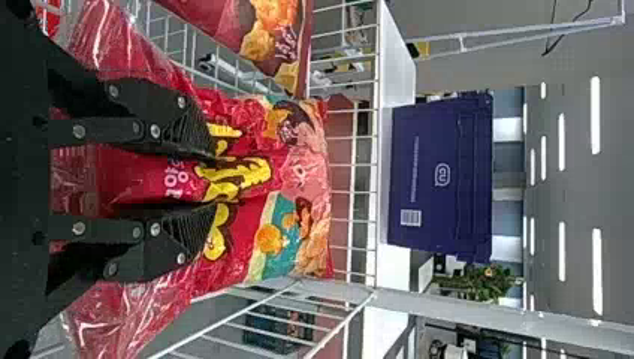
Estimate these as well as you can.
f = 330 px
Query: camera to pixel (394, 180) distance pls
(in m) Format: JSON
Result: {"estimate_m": 1.149}
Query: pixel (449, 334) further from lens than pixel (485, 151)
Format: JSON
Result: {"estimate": true}
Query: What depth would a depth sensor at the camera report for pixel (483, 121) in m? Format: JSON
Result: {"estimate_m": 1.020}
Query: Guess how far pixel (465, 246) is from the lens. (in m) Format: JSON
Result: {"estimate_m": 0.993}
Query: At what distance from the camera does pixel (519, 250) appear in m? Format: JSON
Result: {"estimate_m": 7.587}
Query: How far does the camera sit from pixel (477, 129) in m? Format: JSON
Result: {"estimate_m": 1.027}
